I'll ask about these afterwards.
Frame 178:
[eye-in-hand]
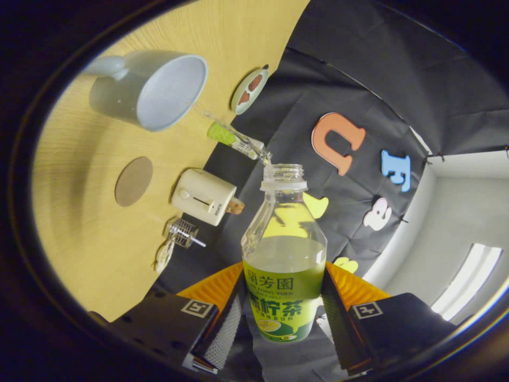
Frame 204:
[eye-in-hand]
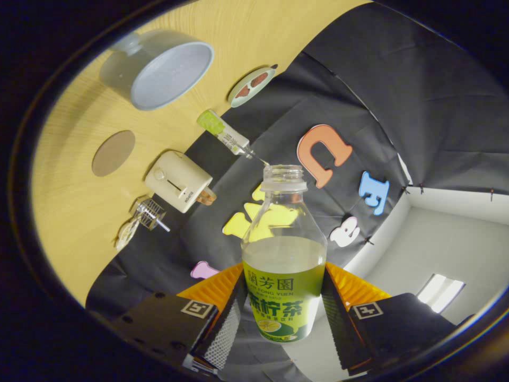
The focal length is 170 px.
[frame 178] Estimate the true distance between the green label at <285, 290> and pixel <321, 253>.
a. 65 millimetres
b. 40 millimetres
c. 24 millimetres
b
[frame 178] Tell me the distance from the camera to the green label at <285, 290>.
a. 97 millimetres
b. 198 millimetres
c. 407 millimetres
a
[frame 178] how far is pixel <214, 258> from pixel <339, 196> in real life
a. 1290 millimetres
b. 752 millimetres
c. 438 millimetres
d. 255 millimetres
b
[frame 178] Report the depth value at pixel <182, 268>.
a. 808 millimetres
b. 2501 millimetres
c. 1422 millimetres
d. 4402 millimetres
a
